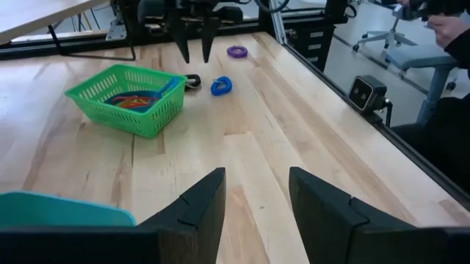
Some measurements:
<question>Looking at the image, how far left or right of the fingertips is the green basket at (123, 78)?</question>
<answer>0.219 m to the left</answer>
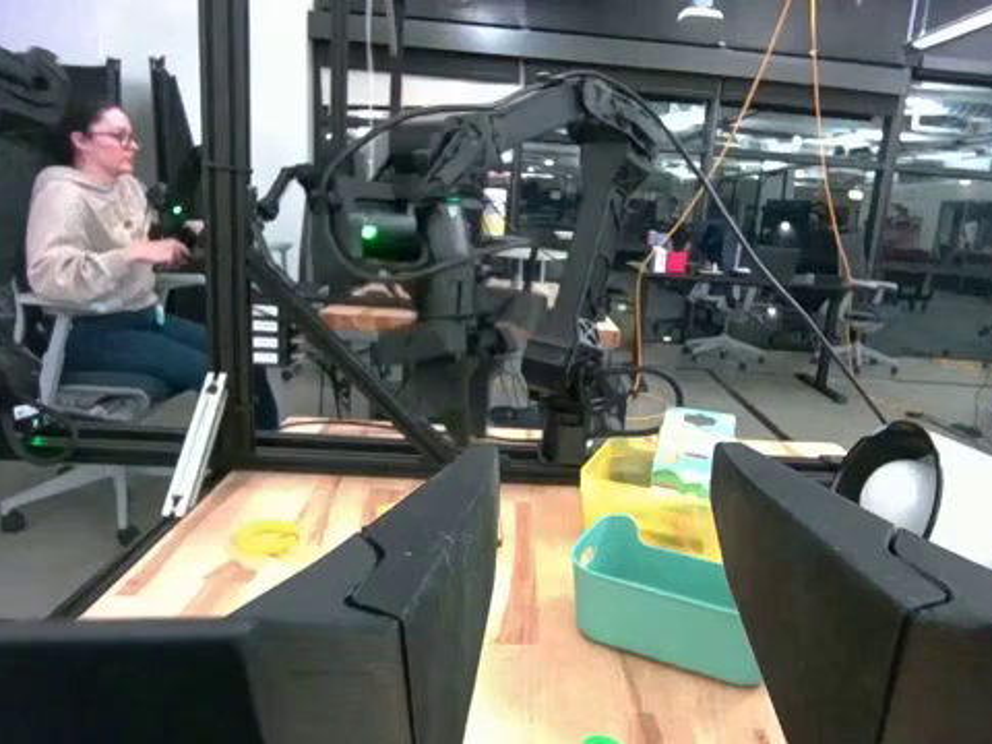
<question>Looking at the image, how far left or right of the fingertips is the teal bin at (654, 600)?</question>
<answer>0.055 m to the right</answer>
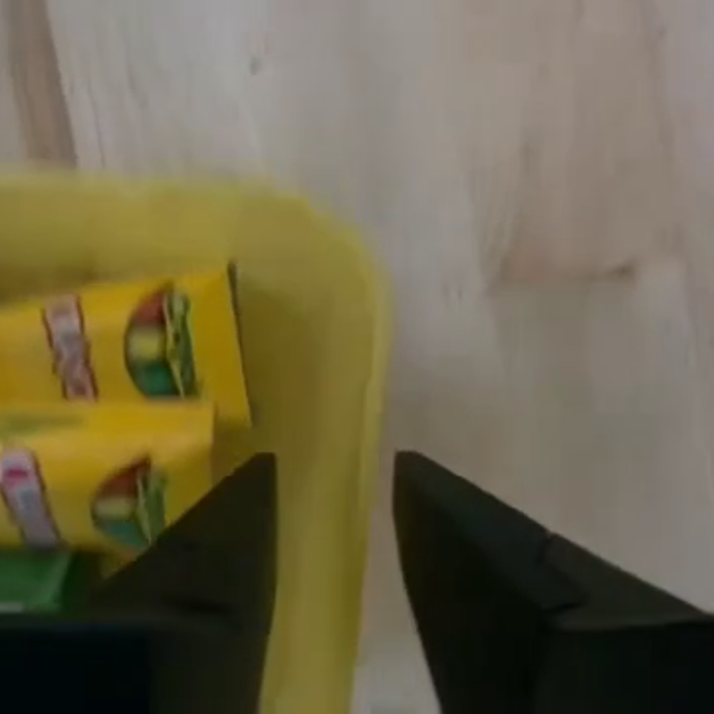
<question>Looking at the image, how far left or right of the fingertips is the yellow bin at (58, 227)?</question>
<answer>0.059 m to the left</answer>
